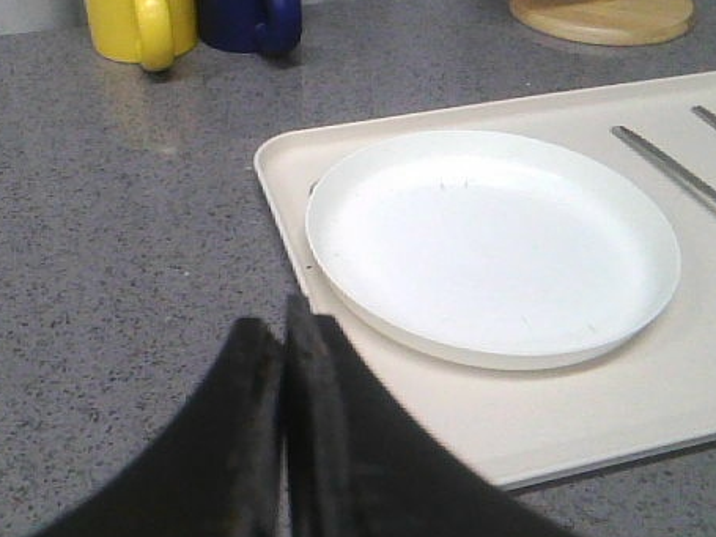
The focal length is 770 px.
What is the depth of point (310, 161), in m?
0.485
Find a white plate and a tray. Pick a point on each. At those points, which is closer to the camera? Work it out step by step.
White plate: at (488, 249), depth ~ 40.6 cm
Tray: at (697, 377), depth ~ 33.7 cm
Compare the depths: 33.7 < 40.6
Closer to the camera: tray
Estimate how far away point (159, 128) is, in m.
0.528
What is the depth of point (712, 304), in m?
0.372
